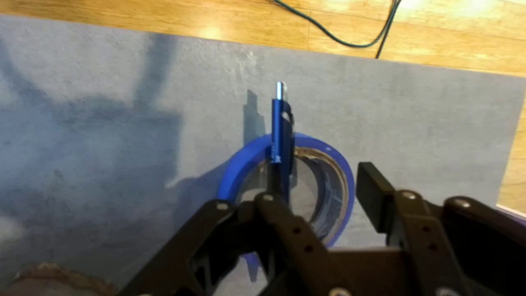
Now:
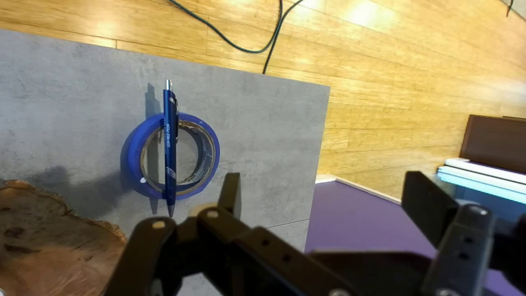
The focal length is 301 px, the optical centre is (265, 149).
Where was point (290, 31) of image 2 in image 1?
[406, 17]
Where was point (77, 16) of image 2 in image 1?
[181, 26]
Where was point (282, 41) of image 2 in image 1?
[396, 30]
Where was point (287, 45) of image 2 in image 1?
[402, 35]
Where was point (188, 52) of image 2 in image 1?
hidden
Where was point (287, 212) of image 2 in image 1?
hidden
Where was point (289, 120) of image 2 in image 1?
[460, 136]
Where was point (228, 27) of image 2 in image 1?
[332, 20]
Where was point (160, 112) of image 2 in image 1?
[265, 133]
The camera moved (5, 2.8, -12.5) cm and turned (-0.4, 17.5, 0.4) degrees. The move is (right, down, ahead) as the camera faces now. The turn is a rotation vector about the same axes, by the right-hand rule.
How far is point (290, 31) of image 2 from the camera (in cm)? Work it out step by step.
Same point in image 1: (406, 17)
Lens distortion: small
Corrected for the turn = (406, 17) rotated by (0.4, -17.5, -0.4) degrees = (305, 25)
Disparity in x = 305 − 290 = 15 px
Pixels from centre = 305 − 265 = 40 px
Depth = (focal length × move right − pixels from centre × move ahead) / disparity = (301 × 5 − 40 × (-12.5)) / 15 = (1505 − (-500)) / 15 = 2005 / 15 = 133.7 cm
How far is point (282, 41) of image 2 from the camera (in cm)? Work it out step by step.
Same point in image 1: (396, 30)
Lens distortion: small
Corrected for the turn = (396, 30) rotated by (0.4, -17.5, -0.4) degrees = (296, 36)
Disparity in x = 296 − 282 = 14 px
Pixels from centre = 296 − 265 = 31 px
Depth = (focal length × move right − pixels from centre × move ahead) / disparity = (301 × 5 − 31 × (-12.5)) / 14 = (1505 − (-387.5)) / 14 = 1892.5 / 14 = 135.2 cm
